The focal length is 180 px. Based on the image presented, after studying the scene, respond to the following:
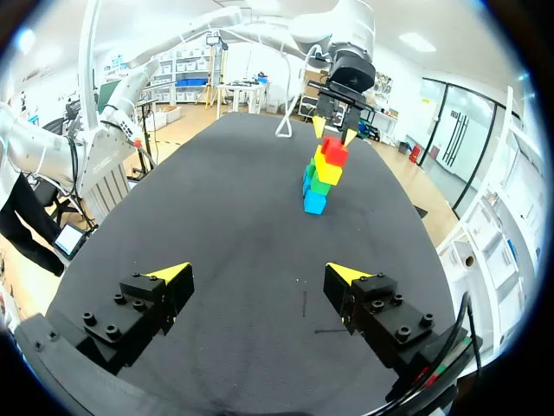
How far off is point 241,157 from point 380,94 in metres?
4.845

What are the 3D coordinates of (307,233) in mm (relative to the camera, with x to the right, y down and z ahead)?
(65, 49, 276)

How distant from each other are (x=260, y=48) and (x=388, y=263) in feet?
15.170

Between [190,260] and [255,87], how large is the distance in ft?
8.578

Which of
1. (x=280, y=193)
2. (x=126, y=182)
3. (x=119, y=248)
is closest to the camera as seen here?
(x=119, y=248)

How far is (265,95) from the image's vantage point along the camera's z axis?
3.821 metres

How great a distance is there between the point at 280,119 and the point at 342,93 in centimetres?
53.9

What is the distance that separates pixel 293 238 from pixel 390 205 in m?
0.283

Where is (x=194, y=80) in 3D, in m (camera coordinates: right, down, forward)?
(-1.847, -3.163, 3.710)

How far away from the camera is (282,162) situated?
439 millimetres

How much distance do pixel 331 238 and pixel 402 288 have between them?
0.154m

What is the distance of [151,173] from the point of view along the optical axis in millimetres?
343

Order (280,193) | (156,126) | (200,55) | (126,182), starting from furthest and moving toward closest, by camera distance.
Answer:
(200,55) → (156,126) → (126,182) → (280,193)

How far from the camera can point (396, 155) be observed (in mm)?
3269

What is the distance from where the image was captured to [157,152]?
2.011 meters

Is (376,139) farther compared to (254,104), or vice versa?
(376,139)

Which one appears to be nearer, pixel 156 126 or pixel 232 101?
pixel 156 126

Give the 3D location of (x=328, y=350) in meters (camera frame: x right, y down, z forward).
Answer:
(0.069, 0.164, 0.143)

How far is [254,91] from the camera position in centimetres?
228.0

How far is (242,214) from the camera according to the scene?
29.0 cm

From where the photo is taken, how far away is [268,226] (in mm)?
278

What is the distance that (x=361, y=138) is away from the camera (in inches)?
142.10

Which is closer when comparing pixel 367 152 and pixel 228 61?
pixel 367 152
